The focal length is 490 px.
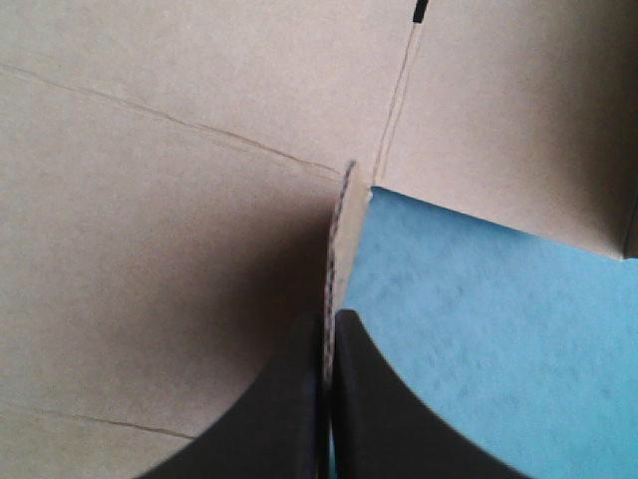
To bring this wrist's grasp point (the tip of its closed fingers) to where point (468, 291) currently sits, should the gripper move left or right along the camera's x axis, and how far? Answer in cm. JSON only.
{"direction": "right", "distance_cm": 6.5}

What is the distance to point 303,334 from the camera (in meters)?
0.104

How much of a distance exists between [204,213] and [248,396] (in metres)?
0.113

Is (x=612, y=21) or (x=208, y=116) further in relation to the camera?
(x=612, y=21)

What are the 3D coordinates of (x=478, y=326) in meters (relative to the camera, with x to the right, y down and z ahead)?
(0.071, 0.049, 0.220)

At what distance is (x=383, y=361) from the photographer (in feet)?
0.306

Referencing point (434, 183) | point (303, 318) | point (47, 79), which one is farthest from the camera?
point (434, 183)

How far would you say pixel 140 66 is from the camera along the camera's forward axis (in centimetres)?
17.7

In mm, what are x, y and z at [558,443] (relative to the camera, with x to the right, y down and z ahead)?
(113, 107, 233)

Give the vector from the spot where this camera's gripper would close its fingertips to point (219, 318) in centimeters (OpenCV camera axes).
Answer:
(-3.9, 0.7, 6.7)

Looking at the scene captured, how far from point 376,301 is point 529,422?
0.315 ft

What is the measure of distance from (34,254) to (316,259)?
10.1 centimetres

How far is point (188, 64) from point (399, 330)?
0.446 feet

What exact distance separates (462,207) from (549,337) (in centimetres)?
7.7

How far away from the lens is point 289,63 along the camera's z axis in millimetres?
191

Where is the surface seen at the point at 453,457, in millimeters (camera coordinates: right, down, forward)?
(17, 31, 64)

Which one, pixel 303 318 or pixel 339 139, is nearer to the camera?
pixel 303 318

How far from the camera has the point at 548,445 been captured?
0.760 feet

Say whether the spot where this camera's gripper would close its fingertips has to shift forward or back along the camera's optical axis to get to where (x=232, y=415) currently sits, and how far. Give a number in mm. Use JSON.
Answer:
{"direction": "back", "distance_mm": 47}

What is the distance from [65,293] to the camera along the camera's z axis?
0.175 meters

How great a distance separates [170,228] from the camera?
183mm

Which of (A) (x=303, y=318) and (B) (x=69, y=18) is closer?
(A) (x=303, y=318)

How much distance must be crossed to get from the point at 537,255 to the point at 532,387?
0.199 ft

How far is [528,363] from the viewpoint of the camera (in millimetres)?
227

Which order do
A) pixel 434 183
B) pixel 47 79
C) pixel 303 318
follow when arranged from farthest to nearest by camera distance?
1. pixel 434 183
2. pixel 47 79
3. pixel 303 318

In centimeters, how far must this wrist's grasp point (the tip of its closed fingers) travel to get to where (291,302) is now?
7.5

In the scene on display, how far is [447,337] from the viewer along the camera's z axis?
21.6 cm
